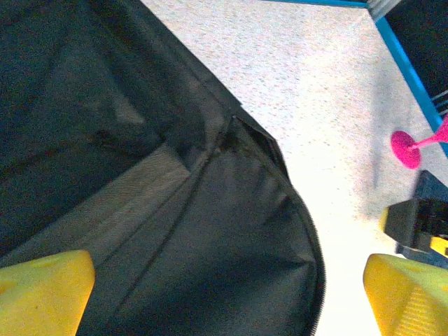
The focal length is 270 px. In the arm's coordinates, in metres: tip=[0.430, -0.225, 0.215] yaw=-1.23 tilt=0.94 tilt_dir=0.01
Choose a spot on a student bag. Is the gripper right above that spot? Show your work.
Student bag: pixel (140, 175)
Spot straight below the gripper: (154, 274)
Gap right in the image ≈ -0.023 m
Gap up in the image ≈ 0.067 m
Image right, in the arm's axes = (cos(yaw), sin(yaw)) = (cos(-1.23), sin(-1.23)) = (0.334, -0.942)
Image up, in the arm's axes = (-sin(yaw), cos(yaw)) = (0.942, 0.334)
Move = gap right * image right + gap up * image up = -0.023 * (0.334, -0.942) + 0.067 * (0.942, 0.334) = (0.055, 0.044) m
Goal = tip + move = (0.430, -0.225) + (0.055, 0.044) = (0.485, -0.181) m
Distance to move = sqrt(0.055^2 + 0.044^2) = 0.070 m
Lined up (within 0.02 m)? 0.070 >= 0.02, so no
